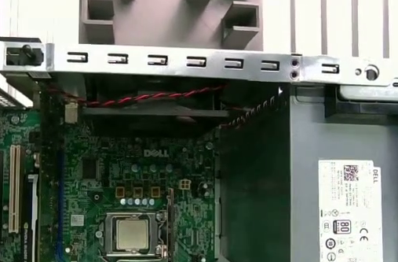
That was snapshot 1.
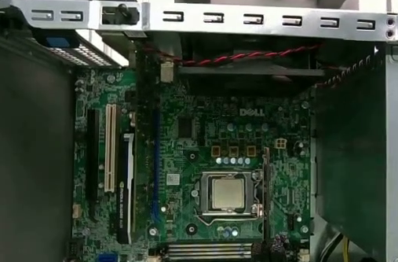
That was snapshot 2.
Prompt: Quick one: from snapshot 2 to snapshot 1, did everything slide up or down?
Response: down

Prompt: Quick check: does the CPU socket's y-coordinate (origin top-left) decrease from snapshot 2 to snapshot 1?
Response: no

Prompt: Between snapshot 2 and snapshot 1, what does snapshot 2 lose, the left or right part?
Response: right

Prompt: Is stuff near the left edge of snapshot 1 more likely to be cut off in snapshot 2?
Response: no

